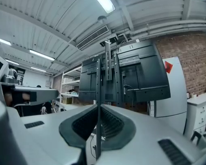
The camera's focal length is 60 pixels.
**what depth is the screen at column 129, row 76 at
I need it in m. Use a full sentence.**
The z-distance from the camera to the screen at column 129, row 76 is 0.6 m.

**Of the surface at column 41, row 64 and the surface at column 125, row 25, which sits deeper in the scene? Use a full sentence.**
Looking at the surface at column 41, row 64 and the surface at column 125, row 25, the one further back is the surface at column 41, row 64.

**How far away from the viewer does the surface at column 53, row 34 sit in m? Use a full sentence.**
Seen from the camera, the surface at column 53, row 34 lies at a depth of 1.1 m.

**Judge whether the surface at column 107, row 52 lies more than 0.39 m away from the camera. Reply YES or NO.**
YES

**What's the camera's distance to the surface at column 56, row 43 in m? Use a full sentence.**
The estimated depth of the surface at column 56, row 43 from the camera is 1.7 m.

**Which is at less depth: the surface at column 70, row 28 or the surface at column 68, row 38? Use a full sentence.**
Between the surface at column 70, row 28 and the surface at column 68, row 38, the lens is nearest to the surface at column 70, row 28.

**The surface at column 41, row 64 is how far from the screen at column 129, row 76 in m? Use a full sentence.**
The direct distance between the screen at column 129, row 76 and the surface at column 41, row 64 works out to 5.5 m.

